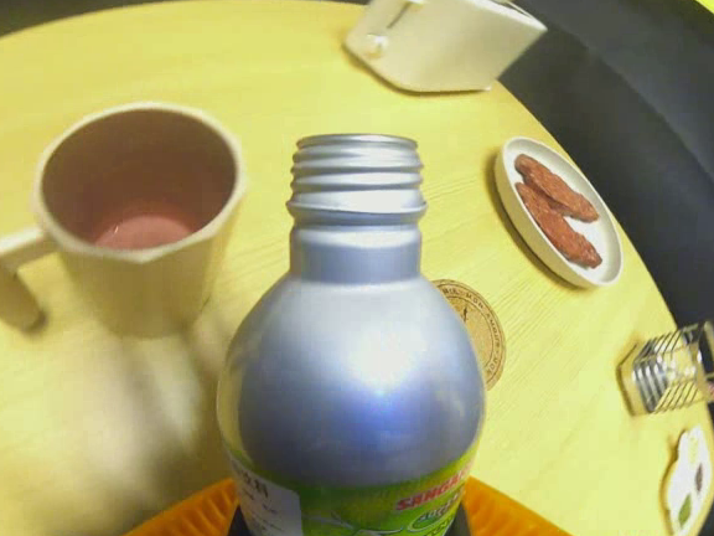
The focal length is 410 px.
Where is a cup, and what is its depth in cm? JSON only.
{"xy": [140, 216], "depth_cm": 20.4}
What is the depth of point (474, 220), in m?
0.32
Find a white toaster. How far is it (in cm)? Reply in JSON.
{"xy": [444, 29], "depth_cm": 28.9}
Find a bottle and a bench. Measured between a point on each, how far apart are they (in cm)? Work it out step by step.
Bottle: at (351, 376), depth ≈ 7.4 cm
Bench: at (68, 438), depth ≈ 16.4 cm
Gap across the image ≈ 15.7 cm
Depth gap = 16.4 − 7.4 = 9.0 cm
Straight-line distance = √(gap across the image² + depth gap²) = √(15.7² + 9.0²) = 18.1 cm
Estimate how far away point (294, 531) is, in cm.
8.5
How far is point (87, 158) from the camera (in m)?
0.14
